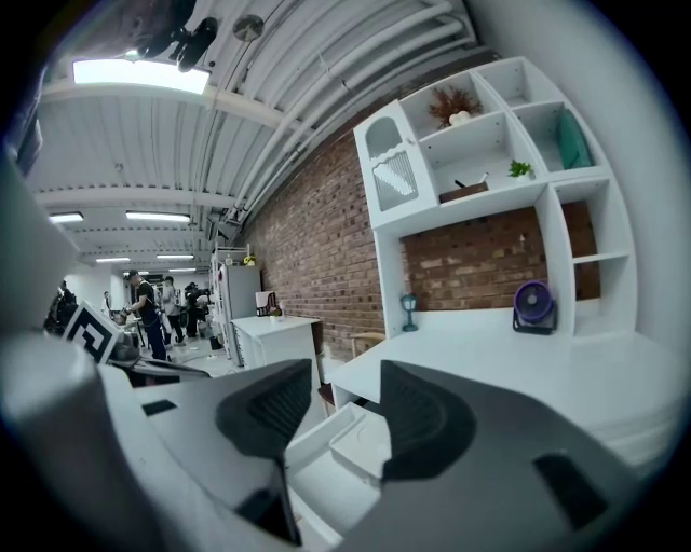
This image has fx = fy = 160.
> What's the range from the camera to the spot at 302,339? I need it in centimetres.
It's roughly 133.4 centimetres from the lens.
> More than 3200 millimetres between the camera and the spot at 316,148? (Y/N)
N
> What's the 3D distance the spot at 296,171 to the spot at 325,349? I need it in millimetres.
I get 2028 millimetres.
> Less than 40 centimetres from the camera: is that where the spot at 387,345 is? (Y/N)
N
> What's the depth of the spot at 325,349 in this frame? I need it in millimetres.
1472 millimetres, roughly.
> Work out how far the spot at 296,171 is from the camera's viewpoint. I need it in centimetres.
The camera is 172.5 centimetres from the spot at 296,171.
